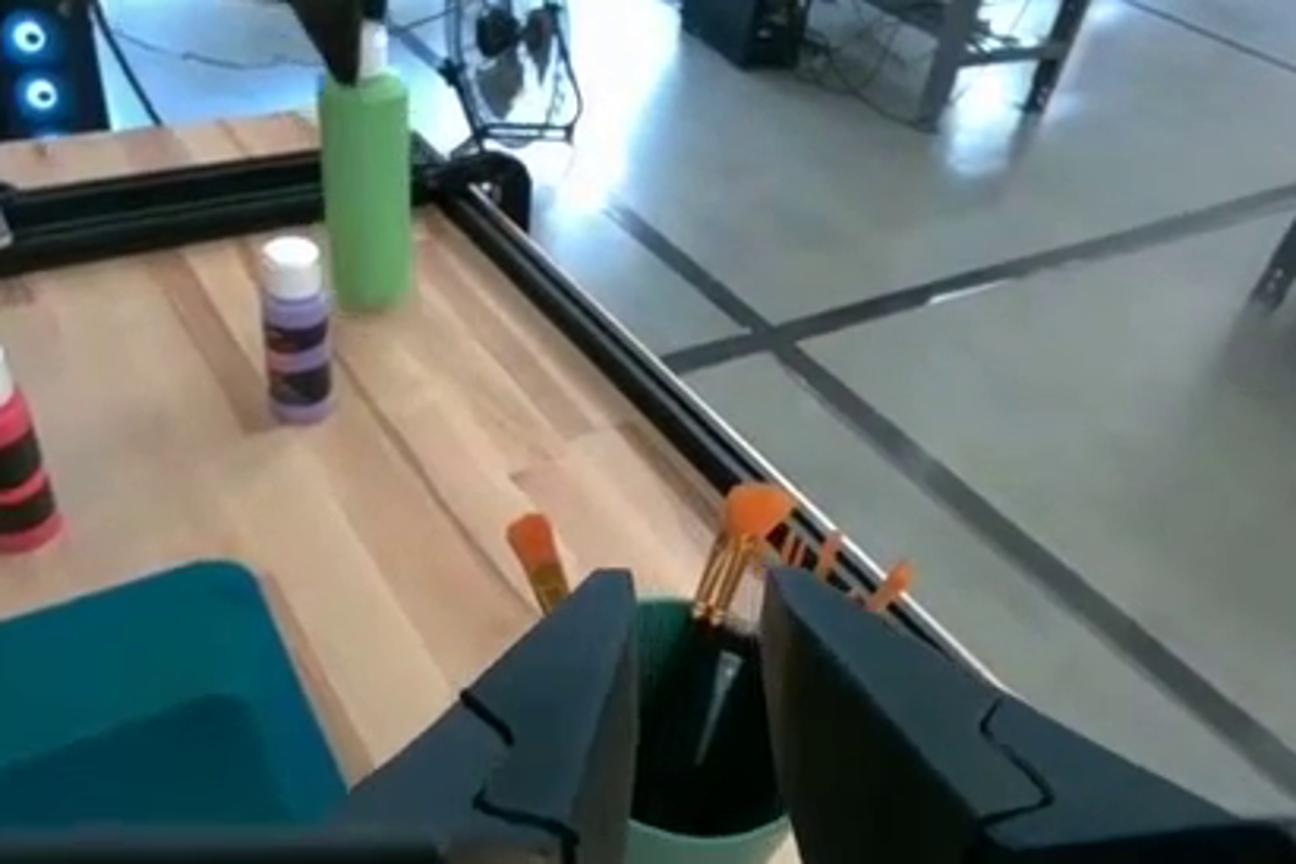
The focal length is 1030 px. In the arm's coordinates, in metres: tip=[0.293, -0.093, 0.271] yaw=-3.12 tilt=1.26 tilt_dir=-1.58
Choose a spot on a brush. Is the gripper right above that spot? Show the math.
Brush: pixel (534, 537)
Where the gripper would land: below the picture
Gap right in the picture ≈ -0.024 m
Gap up in the picture ≈ 0.132 m
Picture right, in the arm's axes = (cos(yaw), sin(yaw)) = (cos(-3.12), sin(-3.12)) = (-1.000, -0.022)
Picture up, in the arm's axes = (-sin(yaw), cos(yaw)) = (0.022, -1.000)
Move = gap right × picture right + gap up × picture up = -0.024 × (-1.000, -0.022) + 0.132 × (0.022, -1.000) = (0.027, -0.131) m
New position = tip + move = (0.293, -0.093) + (0.027, -0.131) = (0.320, -0.224) m
Distance to move = √(0.027² + (-0.131)²) = 0.134 m
Lined up (within 0.02 m)? 0.134 ≥ 0.02, so no
